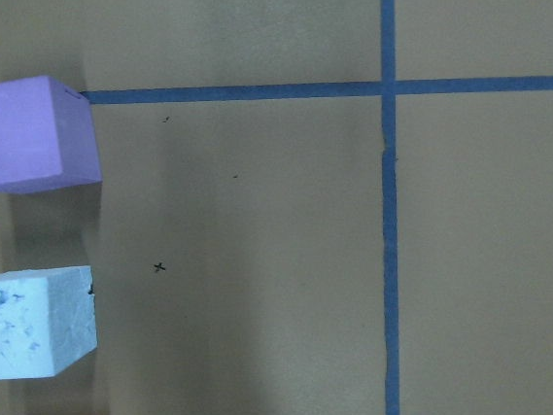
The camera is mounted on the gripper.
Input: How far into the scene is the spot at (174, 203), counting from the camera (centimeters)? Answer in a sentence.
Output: The range from the camera to the spot at (174, 203) is 32.2 centimeters.
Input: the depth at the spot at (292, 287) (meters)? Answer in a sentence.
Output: The distance between the lens and the spot at (292, 287) is 0.321 meters.
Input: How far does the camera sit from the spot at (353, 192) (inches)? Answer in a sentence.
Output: The camera sees the spot at (353, 192) at a depth of 12.7 inches.
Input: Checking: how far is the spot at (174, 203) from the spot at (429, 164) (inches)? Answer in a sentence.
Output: The segment joining the spot at (174, 203) and the spot at (429, 164) has a length of 7.2 inches.
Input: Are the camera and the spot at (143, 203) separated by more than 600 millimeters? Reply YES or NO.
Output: NO
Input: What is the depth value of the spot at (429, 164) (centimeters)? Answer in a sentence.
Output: Measured from the camera, the spot at (429, 164) is 32.2 centimeters away.
